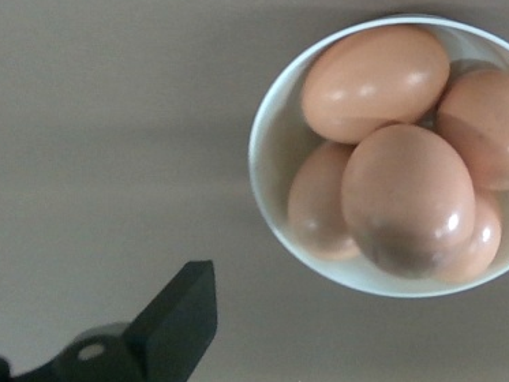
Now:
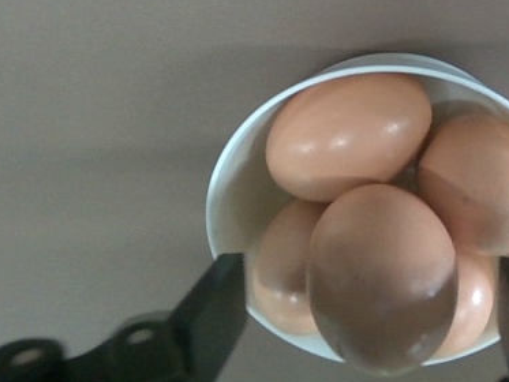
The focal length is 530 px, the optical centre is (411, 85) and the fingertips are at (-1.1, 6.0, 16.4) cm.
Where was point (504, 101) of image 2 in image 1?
out of view
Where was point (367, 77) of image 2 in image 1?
[392, 29]
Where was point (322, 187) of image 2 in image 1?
[352, 129]
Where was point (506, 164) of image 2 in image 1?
out of view
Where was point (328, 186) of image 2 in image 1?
[357, 127]
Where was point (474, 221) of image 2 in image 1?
[488, 156]
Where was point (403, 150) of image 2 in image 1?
[424, 96]
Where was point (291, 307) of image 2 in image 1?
[323, 237]
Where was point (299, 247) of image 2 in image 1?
[330, 183]
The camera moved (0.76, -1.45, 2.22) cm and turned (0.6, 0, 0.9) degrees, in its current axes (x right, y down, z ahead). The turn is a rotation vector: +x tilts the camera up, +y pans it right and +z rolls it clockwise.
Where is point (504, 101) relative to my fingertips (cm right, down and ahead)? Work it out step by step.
Match in image 1: out of view, so can't triangulate
Depth ≈ 15.4 cm
Right of the camera = (x - centre x) × depth / focal length = (504 - 411) × 15.4 / 530 = 2.7 cm
Down from the camera = (y - centre y) × depth / focal length = (101 - 85) × 15.4 / 530 = 0.5 cm
Offset = (right, down, depth) - fingertips = (2.7, 0.5, 15.4) - (-1.1, 6.0, 16.4) = (3.8, -5.5, -1.0) cm
Between the fingers? no
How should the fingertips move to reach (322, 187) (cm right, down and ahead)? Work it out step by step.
Match in image 1: (352, 129)
Lens distortion: small
With the camera's turn undone = (352, 129) rotated by (-0.6, 0, -0.9) degrees = (353, 136)
Disparity in y = 136 - 187 = -51 px
Pixels from centre = 136 - 85 = 51 px
Depth = (focal length × move down - pixels from centre × move ahead) / disparity = (530 × (-1.45) - 51 × 2.22) / (-51) = (-768.5 - 113.22) / (-51) = -881.72 / (-51) = 17.3 cm
Right of the camera = (x - centre x) × depth / focal length = (322 - 411) × 17.3 / 530 = -2.9 cm
Down from the camera = (y - centre y) × depth / focal length = (187 - 85) × 17.3 / 530 = 3.3 cm
Offset = (right, down, depth) - fingertips = (-2.9, 3.3, 17.3) - (-1.1, 6.0, 16.4) = (-1.8, -2.7, 0.9) cm
Between the fingers? no
